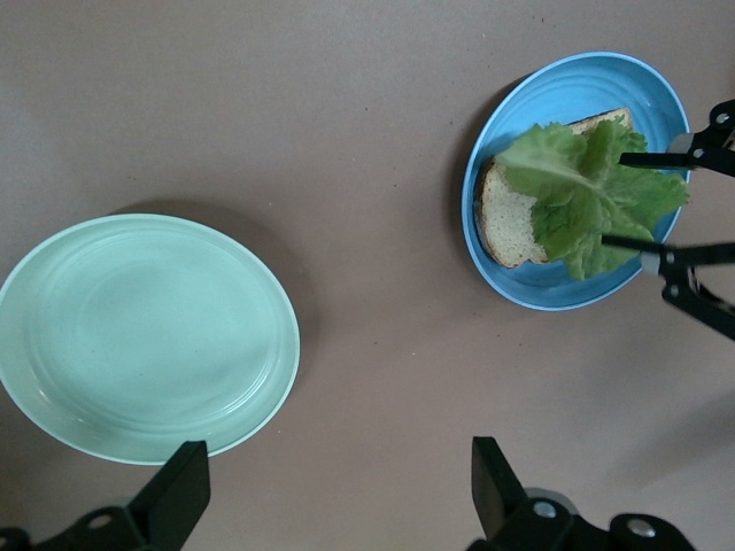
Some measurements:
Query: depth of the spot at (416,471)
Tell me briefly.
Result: The depth of the spot at (416,471) is 43.9 cm.
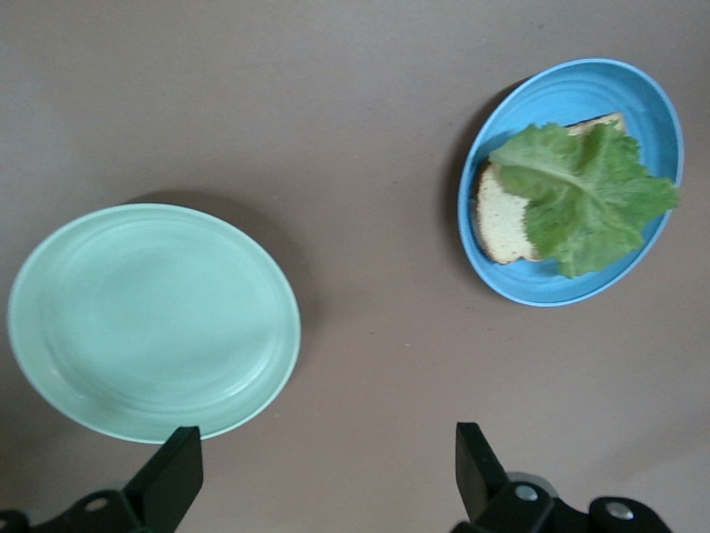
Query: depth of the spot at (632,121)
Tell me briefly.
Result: The depth of the spot at (632,121) is 34.9 cm.
